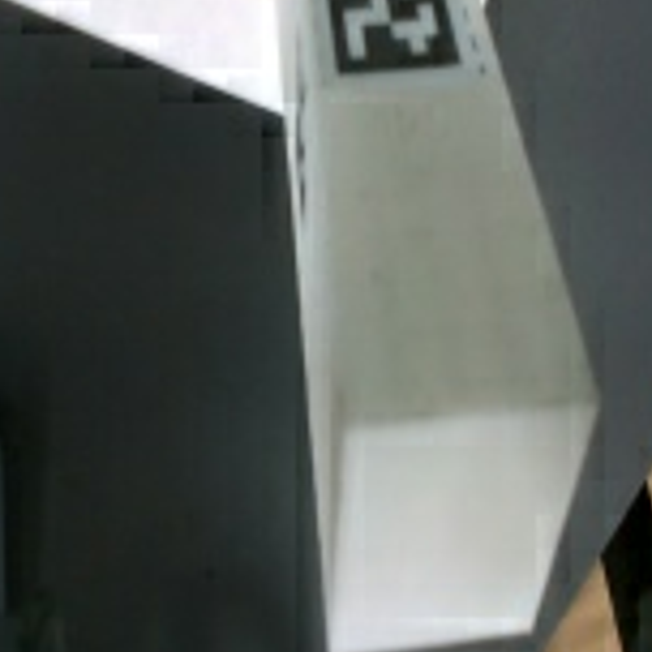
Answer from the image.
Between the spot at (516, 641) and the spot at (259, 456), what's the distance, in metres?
About 0.164 m apart.
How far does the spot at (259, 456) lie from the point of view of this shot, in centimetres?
It's about 29.9 cm away.
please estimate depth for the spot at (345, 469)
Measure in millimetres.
I'd say 80 mm.
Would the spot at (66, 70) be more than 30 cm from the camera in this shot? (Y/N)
N.
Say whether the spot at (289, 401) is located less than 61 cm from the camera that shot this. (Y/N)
Y.
